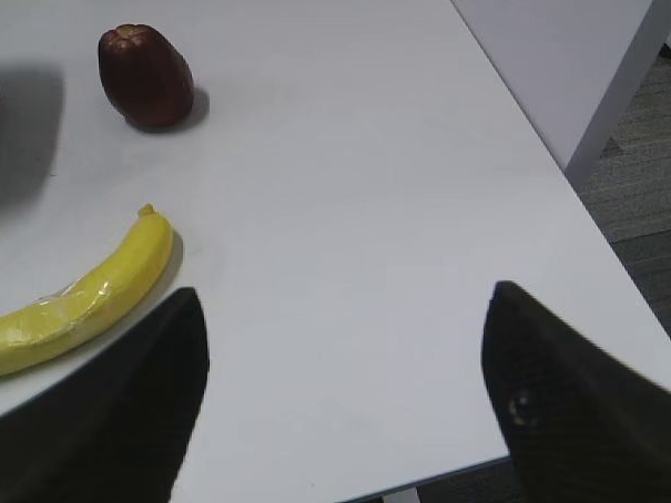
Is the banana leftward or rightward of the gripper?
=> Left
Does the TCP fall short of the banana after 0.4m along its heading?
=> Nope
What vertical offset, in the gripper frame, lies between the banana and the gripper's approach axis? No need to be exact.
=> 0.13m down
